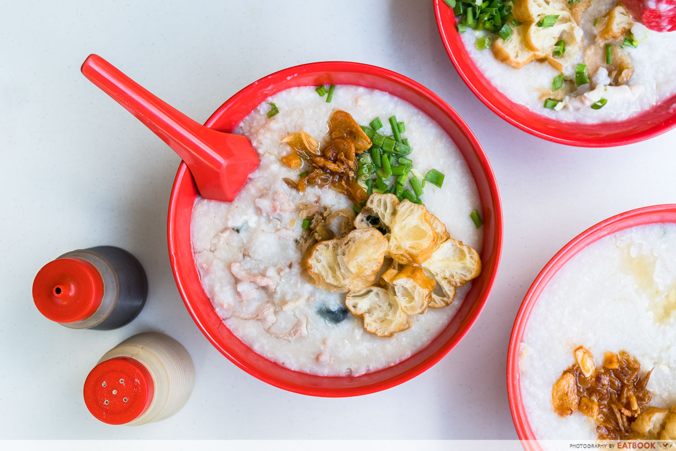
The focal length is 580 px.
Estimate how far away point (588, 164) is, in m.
0.370
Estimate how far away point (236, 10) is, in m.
0.375
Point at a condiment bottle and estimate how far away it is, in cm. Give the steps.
Location: (91, 288)
Opposite edges: (33, 293), (147, 284)
Apparent size = √((147 − 33)² + (293 − 284)²) = 114 px
True size ≈ 6.2 cm
Distance = focal length × true size / apparent size = 580 × 6.2 / 114 = 31.5 cm
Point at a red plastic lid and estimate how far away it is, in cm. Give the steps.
Location: (67, 290)
Opposite edges: (33, 295), (102, 284)
Apparent size = √((102 − 33)² + (295 − 284)²) = 70 px
True size ≈ 3.7 cm
Distance = focal length × true size / apparent size = 580 × 3.7 / 70 = 30.7 cm
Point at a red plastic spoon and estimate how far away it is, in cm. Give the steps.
Location: (182, 133)
Opposite edges: (84, 60), (244, 182)
Apparent size = √((244 − 84)² + (182 − 60)²) = 201 px
True size ≈ 10.2 cm
Distance = focal length × true size / apparent size = 580 × 10.2 / 201 = 29.4 cm
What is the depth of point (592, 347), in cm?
33.1
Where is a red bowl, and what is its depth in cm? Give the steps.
Location: (189, 197)
Opposite edges: (240, 367), (430, 91)
Apparent size = √((430 − 240)² + (367 − 91)²) = 335 px
True size ≈ 18.5 cm
Distance = focal length × true size / apparent size = 580 × 18.5 / 335 = 32.0 cm
